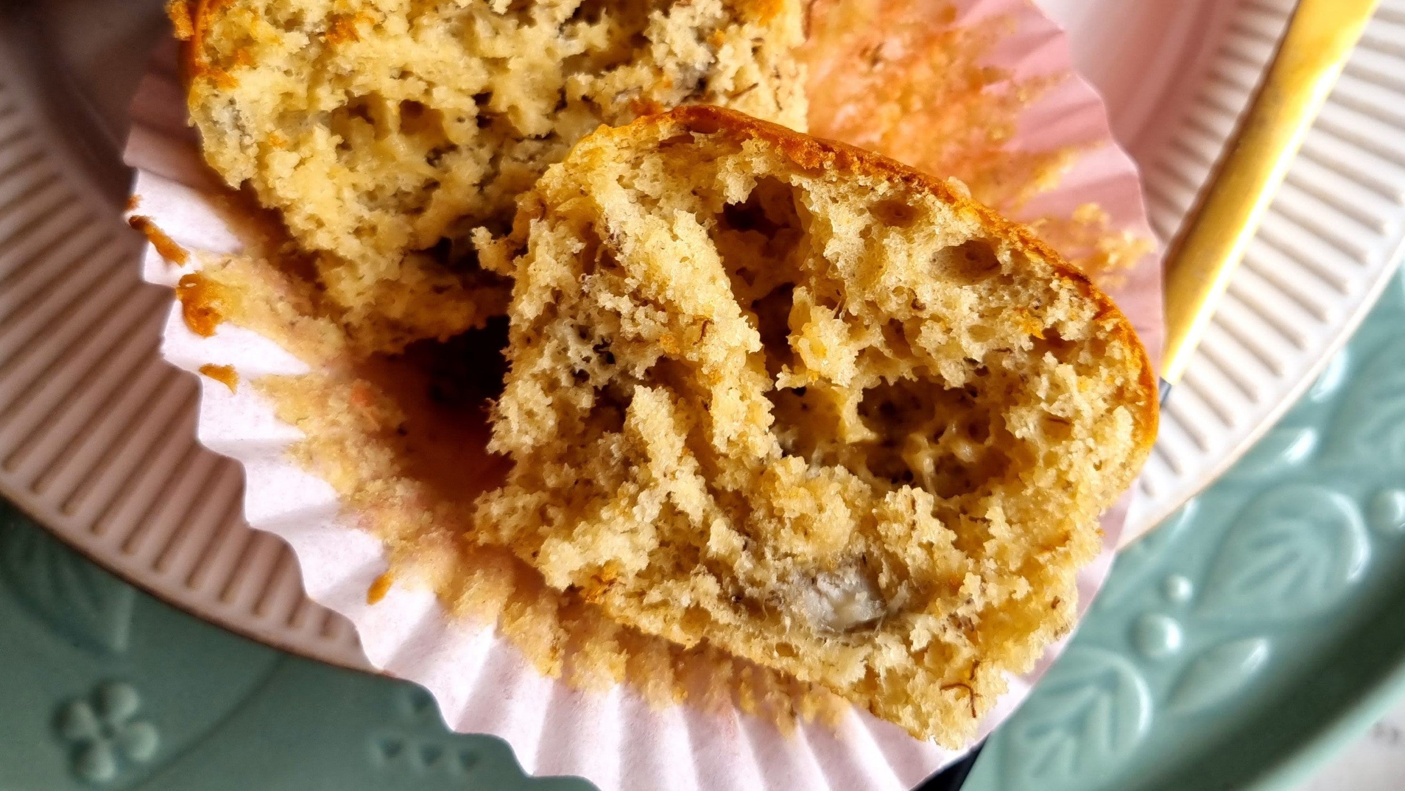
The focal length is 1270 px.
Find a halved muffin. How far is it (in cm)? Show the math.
Location: (808, 409)
Edges: (486, 246), (1093, 557)
Size in pixels = √((1093 - 486)² + (557 - 246)²) = 682 px
Real size ≈ 6.3 cm
Depth = focal length · real size / size in pixels = 1270 · 6.3 / 682 = 11.7 cm
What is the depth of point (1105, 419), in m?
0.117
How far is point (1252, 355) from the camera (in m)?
0.145
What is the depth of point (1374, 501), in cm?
16.4
